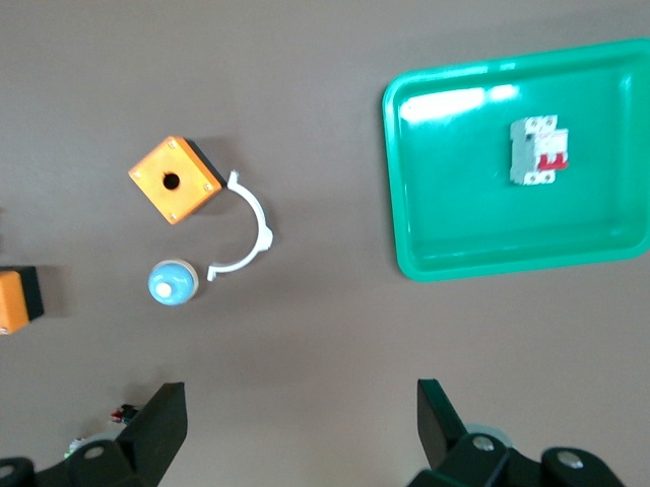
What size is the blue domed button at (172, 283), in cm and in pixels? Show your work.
Actual size ≈ 6.2 cm
Edges: (148, 283), (197, 283)
Size in pixels = 197 - 148 = 49 px
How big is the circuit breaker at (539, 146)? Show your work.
Actual size ≈ 7.8 cm
Edges: (539, 117), (539, 184)
Size in pixels = 184 - 117 = 67 px
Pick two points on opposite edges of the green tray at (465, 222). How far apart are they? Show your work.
Actual size ≈ 26.3 cm
Edges: (512, 58), (537, 267)
Size in pixels = sqrt((537 - 512)^2 + (267 - 58)^2) = 210 px
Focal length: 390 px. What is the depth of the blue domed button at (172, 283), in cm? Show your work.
Depth = focal length * actual size / size in pixels = 390 * 6.2 / 49 = 49.3 cm
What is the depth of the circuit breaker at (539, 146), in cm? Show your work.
Depth = focal length * actual size / size in pixels = 390 * 7.8 / 67 = 45.4 cm
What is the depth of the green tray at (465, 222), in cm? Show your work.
Depth = focal length * actual size / size in pixels = 390 * 26.3 / 210 = 48.8 cm
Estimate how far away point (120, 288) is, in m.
0.566
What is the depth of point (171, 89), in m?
0.502
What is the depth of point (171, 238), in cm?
54.6
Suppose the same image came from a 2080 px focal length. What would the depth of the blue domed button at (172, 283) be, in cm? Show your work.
Depth = focal length * actual size / size in pixels = 2080 * 6.2 / 49 = 263.2 cm
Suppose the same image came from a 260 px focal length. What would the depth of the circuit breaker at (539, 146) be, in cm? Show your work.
Depth = focal length * actual size / size in pixels = 260 * 7.8 / 67 = 30.3 cm
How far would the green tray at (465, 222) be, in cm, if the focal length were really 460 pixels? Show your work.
Depth = focal length * actual size / size in pixels = 460 * 26.3 / 210 = 57.6 cm
